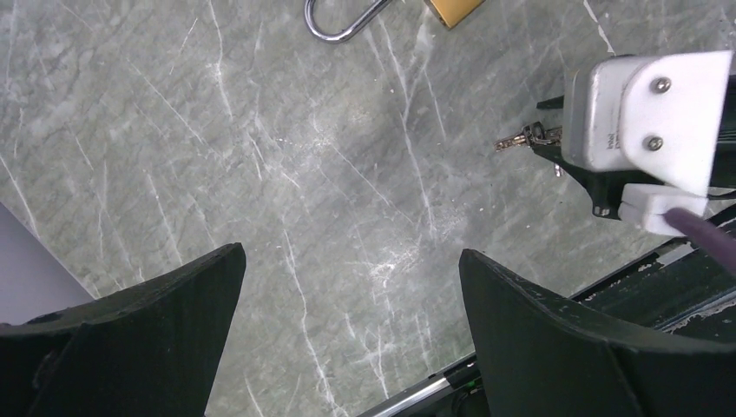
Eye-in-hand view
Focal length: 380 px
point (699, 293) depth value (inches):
13
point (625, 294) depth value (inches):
13
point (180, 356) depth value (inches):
4
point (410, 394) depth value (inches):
15
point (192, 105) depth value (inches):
12
